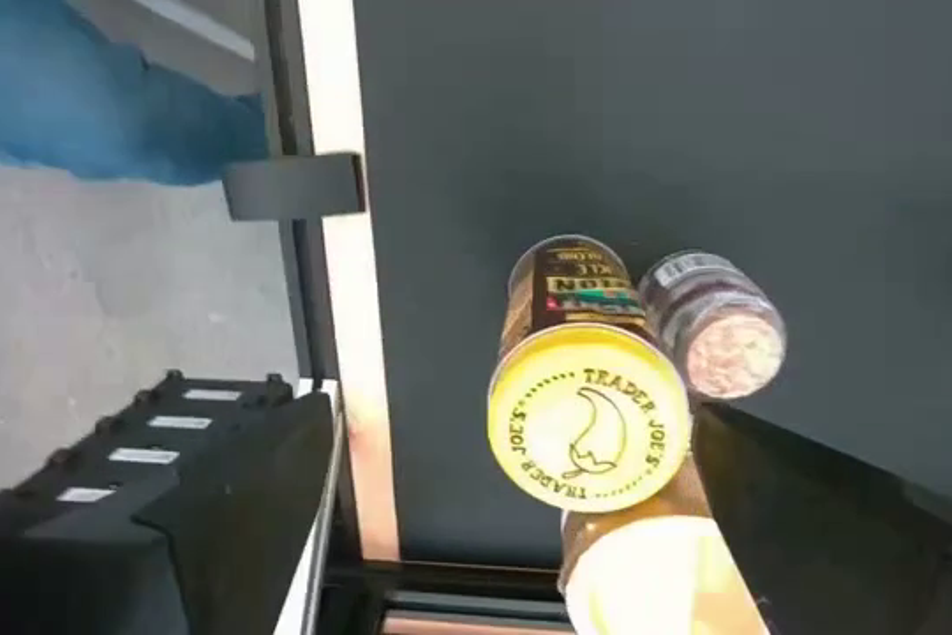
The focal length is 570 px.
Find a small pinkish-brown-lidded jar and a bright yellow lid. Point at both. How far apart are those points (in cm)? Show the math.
Small pinkish-brown-lidded jar: pixel (714, 320), depth ~ 18.1 cm
Bright yellow lid: pixel (589, 399), depth ~ 13.8 cm
Difference across the image ~ 5.3 cm
Depth difference = 18.1 - 13.8 = 4.3 cm
Distance = sqrt(difference across the image**2 + depth difference**2) = sqrt(5.3**2 + 4.3**2) = 6.8 cm
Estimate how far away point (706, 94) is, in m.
0.207
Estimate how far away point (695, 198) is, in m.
0.221
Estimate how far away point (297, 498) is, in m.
0.087
